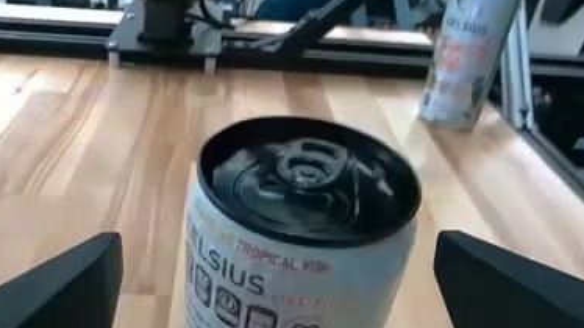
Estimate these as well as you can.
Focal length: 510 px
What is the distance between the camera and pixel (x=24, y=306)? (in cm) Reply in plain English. The distance from the camera to pixel (x=24, y=306) is 6.7 cm.
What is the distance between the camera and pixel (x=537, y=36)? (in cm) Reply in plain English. The distance from the camera to pixel (x=537, y=36) is 324.3 cm.
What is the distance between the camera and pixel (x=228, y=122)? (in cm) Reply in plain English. The distance from the camera to pixel (x=228, y=122) is 47.1 cm.
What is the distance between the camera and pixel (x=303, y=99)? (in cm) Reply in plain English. The distance from the camera to pixel (x=303, y=99) is 53.4 cm.
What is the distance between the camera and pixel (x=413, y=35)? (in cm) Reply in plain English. The distance from the camera to pixel (x=413, y=35) is 72.1 cm.
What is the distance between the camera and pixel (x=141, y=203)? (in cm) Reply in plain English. The distance from the camera to pixel (x=141, y=203) is 35.1 cm.
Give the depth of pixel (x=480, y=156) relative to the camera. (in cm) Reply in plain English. Pixel (x=480, y=156) is at a depth of 47.3 cm.
